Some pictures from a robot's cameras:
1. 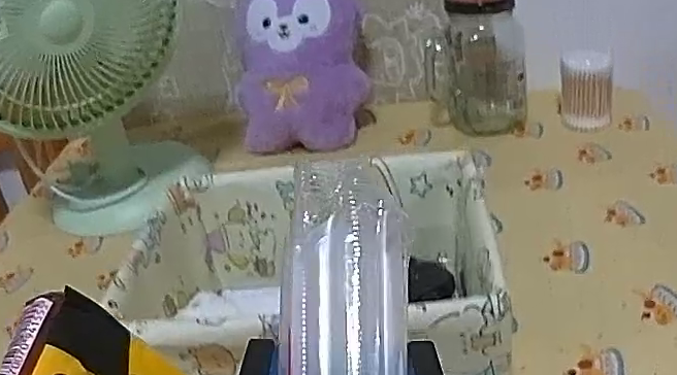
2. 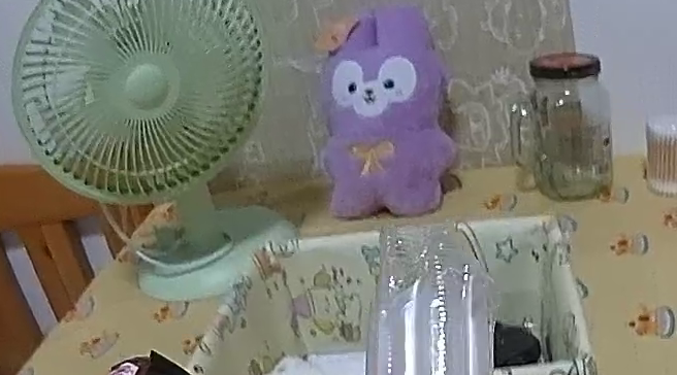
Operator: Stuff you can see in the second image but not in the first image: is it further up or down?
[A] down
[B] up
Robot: [B]
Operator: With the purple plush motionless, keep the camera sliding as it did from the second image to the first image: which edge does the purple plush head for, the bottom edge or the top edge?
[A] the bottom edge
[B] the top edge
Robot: [B]
